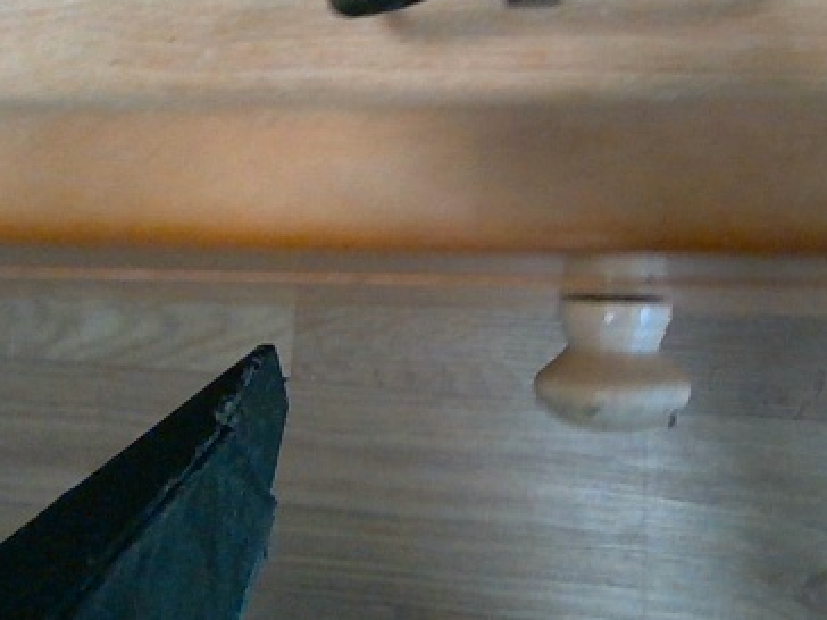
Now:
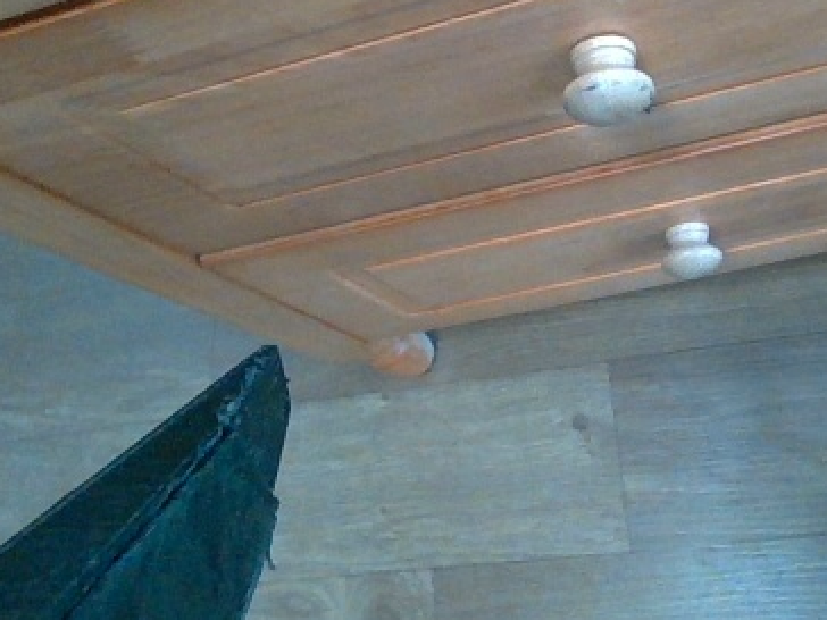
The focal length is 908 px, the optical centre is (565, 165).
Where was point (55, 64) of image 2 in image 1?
out of view
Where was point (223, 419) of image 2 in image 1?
on the gripper
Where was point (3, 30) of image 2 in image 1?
out of view
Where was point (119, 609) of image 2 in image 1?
on the gripper
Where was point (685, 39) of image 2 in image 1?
out of view
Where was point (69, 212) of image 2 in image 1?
out of view
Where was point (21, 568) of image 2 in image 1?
on the gripper
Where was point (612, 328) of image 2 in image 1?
out of view
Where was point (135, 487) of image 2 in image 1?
on the gripper
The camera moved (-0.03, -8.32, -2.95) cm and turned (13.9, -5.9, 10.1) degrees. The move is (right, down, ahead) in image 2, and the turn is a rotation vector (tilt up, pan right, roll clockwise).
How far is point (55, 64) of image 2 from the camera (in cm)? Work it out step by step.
In image 1: out of view, so can't triangulate
Estimated depth ≈ 22.8 cm
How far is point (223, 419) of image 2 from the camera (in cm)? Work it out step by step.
In image 1: it moves with the camera, so can't triangulate
Estimated depth ≈ 8.4 cm
